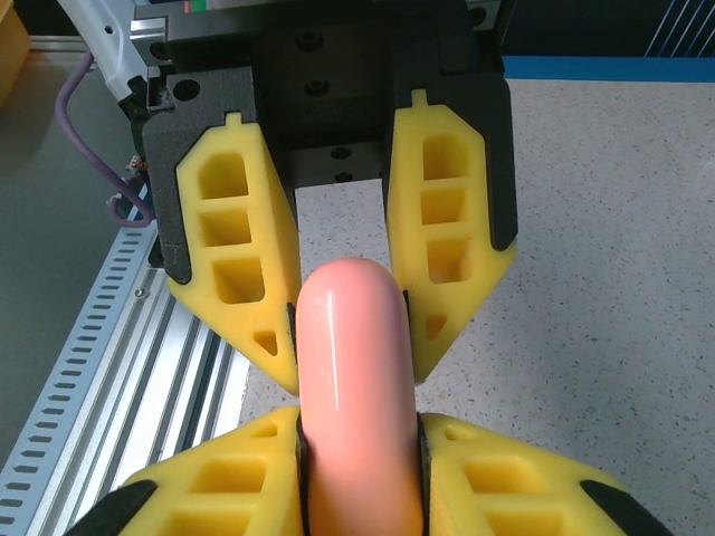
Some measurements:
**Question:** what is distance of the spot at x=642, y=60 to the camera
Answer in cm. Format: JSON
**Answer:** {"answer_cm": 63.6}

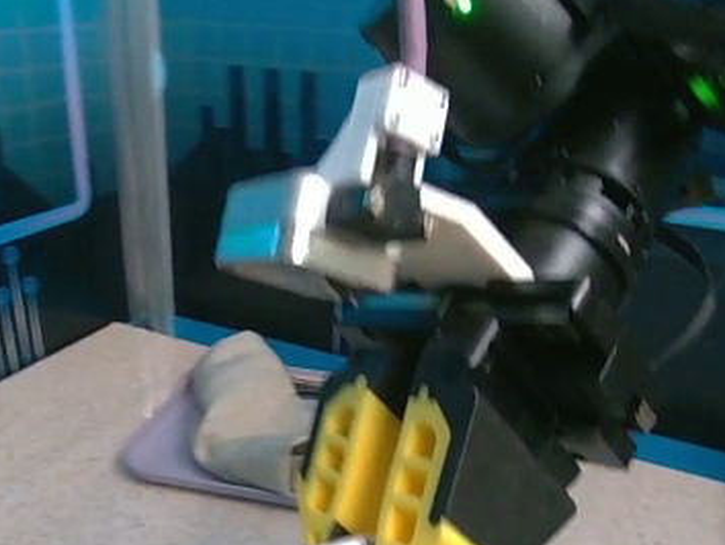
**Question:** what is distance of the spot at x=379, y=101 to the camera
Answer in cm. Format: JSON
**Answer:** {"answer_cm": 20.6}

